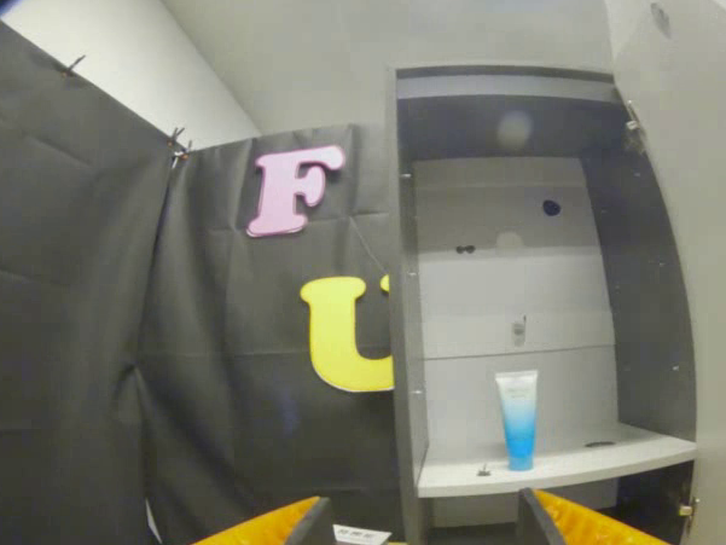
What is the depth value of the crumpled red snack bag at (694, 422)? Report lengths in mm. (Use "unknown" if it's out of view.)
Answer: unknown
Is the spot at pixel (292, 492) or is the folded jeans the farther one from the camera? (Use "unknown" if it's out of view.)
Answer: unknown
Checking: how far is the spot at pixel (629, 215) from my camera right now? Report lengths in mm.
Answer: 518 mm
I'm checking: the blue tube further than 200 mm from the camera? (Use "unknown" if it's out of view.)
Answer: Yep
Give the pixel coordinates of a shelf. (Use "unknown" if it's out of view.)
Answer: (555, 467)
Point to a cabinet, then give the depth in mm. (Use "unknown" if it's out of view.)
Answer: (527, 325), 651 mm
